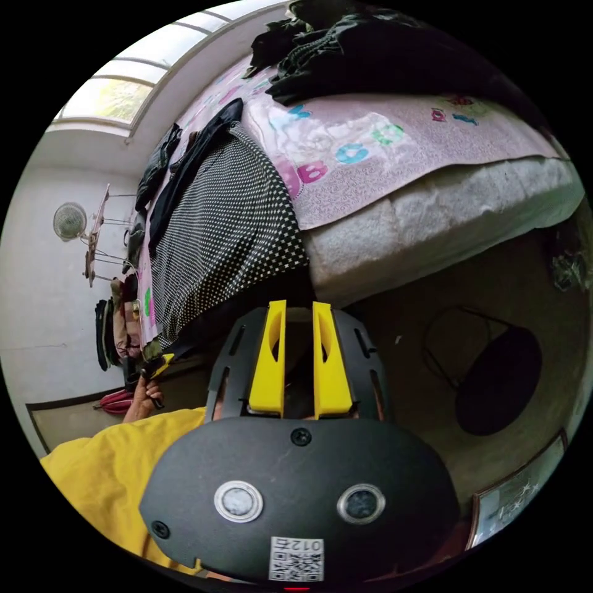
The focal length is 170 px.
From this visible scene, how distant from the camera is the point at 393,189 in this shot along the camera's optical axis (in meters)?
0.162

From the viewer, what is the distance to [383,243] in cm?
18.1

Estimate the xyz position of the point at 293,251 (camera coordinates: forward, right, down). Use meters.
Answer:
(0.214, -0.008, -0.066)

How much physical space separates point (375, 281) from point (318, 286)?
0.252 ft

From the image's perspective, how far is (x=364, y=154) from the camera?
0.579 feet

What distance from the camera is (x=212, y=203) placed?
31.7 centimetres

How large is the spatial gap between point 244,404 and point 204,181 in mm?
524

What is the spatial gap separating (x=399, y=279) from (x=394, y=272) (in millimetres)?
28

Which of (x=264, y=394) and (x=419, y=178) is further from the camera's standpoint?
(x=419, y=178)

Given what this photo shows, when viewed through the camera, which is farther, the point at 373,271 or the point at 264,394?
the point at 373,271

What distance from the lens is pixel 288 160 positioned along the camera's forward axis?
231 mm

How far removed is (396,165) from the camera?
15.4 centimetres

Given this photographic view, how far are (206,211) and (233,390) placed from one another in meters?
0.396

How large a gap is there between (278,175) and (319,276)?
175mm

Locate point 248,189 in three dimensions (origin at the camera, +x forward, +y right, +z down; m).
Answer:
(0.266, -0.091, -0.202)

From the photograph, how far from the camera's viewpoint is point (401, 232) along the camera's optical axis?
0.170 metres

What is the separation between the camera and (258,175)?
250mm

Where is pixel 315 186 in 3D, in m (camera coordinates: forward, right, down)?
(0.214, 0.022, -0.164)

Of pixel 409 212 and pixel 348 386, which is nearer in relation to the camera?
pixel 348 386

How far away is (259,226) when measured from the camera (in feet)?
0.796

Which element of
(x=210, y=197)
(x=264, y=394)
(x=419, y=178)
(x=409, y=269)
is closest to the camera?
(x=264, y=394)

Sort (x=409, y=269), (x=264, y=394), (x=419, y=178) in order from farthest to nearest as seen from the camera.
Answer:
(x=409, y=269) > (x=419, y=178) > (x=264, y=394)

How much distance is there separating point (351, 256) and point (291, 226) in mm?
85
